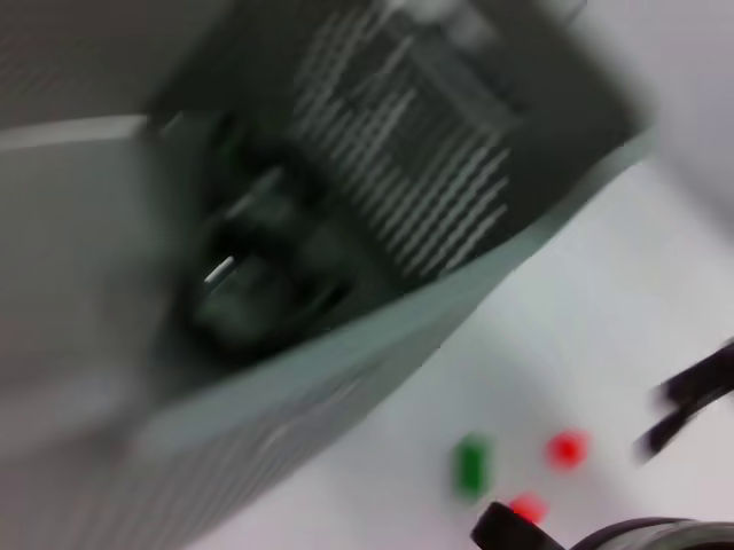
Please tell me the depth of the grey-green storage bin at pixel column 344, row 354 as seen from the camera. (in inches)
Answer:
Looks like 8.0 in.
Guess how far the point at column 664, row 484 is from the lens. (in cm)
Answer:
That's 46.0 cm.
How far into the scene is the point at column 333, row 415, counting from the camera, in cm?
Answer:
Close to 29.5 cm.
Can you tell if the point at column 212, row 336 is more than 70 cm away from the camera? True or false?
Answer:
False.
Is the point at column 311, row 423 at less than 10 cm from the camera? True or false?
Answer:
False.
